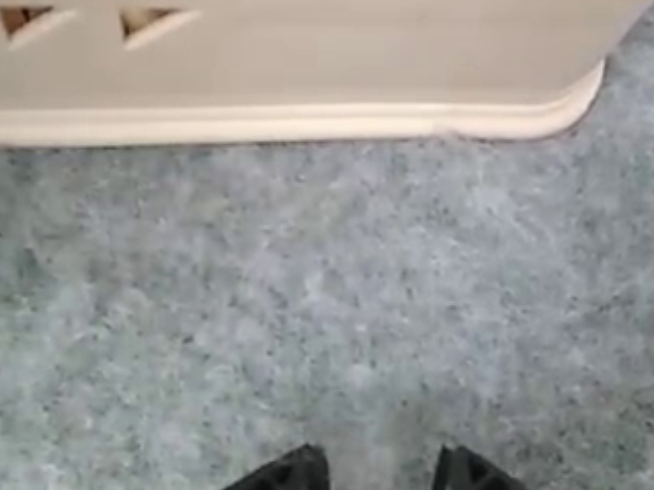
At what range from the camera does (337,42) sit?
13.8 centimetres

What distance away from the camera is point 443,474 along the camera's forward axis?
0.13 metres

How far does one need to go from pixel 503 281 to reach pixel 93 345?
0.07 metres

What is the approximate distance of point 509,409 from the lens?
0.502 ft

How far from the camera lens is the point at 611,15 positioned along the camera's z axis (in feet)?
0.45

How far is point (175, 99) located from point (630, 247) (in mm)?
83

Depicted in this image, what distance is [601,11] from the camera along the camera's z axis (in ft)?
0.45

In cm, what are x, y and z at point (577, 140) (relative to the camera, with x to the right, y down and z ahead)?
(4.6, -1.9, 17.0)

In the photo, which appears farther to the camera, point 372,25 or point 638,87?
point 638,87

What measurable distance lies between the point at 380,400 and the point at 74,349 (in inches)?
1.93

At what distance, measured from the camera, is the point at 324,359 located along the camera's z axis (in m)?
0.15

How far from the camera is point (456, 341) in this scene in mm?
155

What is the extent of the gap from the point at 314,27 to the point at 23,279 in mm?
60

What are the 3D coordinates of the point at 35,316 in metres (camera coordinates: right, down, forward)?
(-0.045, 0.011, 0.148)

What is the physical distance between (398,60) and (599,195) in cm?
4.9

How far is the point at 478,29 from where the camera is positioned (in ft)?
0.45

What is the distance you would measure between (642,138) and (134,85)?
0.302ft

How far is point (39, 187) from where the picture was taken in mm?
155

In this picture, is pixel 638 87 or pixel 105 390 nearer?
pixel 105 390

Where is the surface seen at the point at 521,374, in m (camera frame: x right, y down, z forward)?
(0.033, 0.022, 0.155)
